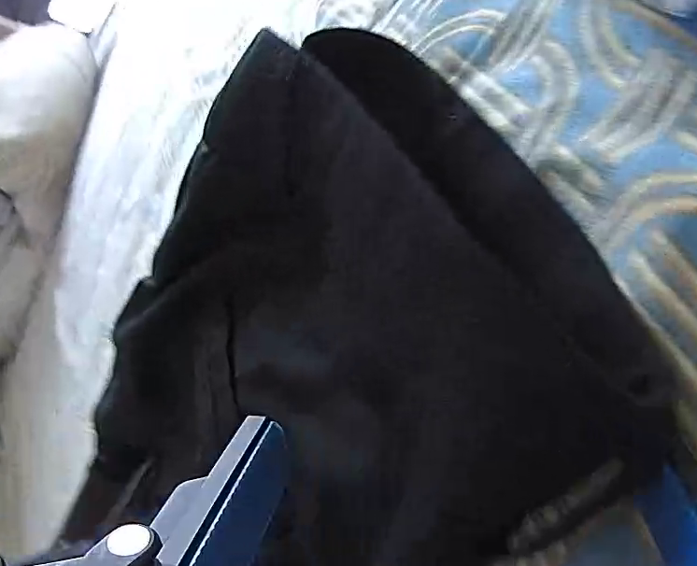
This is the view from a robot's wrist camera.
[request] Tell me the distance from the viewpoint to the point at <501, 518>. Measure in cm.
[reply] 13.3 centimetres.
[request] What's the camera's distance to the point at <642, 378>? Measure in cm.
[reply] 11.1 centimetres.
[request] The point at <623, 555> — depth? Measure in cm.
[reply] 11.3 centimetres.
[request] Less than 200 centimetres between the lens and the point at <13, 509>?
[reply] Yes.
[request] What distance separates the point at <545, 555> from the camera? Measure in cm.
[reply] 12.9 centimetres.
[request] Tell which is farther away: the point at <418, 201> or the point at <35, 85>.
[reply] The point at <35, 85>.
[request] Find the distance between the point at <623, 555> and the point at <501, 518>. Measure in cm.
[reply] 3.2 centimetres.
